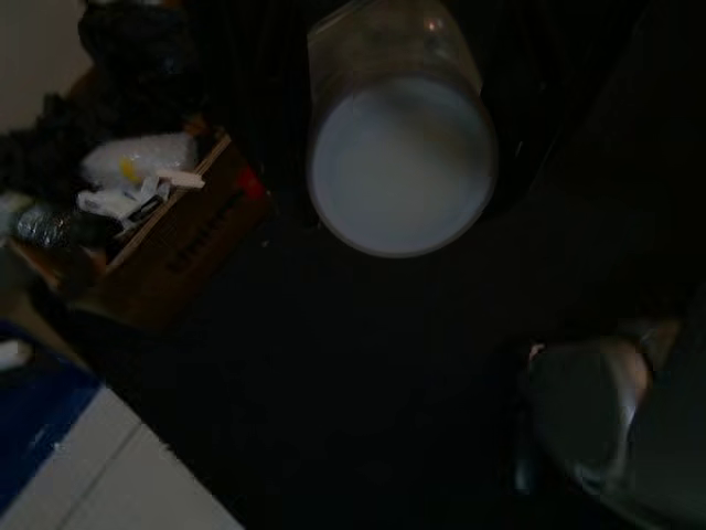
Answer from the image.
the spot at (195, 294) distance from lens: 45 cm
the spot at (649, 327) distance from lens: 25 cm
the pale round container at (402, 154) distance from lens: 8 cm
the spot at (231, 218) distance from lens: 44 cm
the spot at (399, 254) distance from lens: 9 cm
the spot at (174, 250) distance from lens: 40 cm
